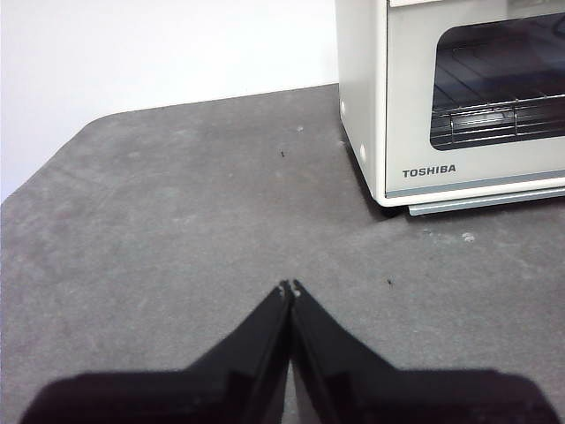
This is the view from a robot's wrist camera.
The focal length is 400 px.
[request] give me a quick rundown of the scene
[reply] A light-coloured Toshiba toaster oven sits at the upper right on a dark grey, speckled surface. The rest of the surface is mostly empty apart from a few small specks, and the dark gripper shows at the bottom edge.
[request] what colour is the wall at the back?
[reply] The wall at the back is white.
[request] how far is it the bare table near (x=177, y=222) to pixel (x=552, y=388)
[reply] 324 millimetres.
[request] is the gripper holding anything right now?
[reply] No, nothing is in it.
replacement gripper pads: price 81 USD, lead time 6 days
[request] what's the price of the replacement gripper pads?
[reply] 81 USD
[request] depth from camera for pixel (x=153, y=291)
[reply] 318 millimetres.
